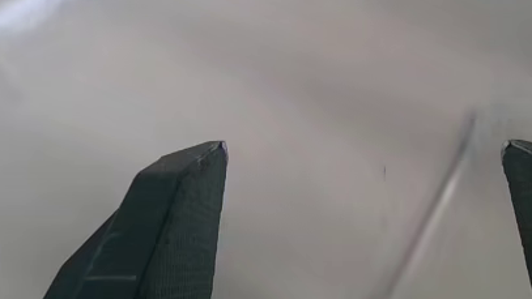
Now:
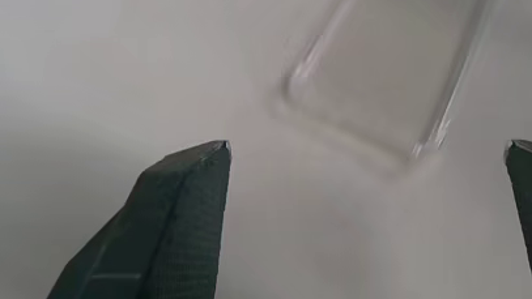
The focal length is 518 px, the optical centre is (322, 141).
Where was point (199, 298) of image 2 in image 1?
on the gripper
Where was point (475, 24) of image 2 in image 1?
out of view
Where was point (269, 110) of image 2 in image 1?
out of view
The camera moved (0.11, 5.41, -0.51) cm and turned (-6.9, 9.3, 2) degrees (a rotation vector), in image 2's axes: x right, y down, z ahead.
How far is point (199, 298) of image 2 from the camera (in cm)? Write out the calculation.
Same point in image 1: it moves with the camera, so can't triangulate
Estimated depth ≈ 7.9 cm
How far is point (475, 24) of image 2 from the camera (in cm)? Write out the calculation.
Same point in image 1: out of view, so can't triangulate
Estimated depth ≈ 22.1 cm
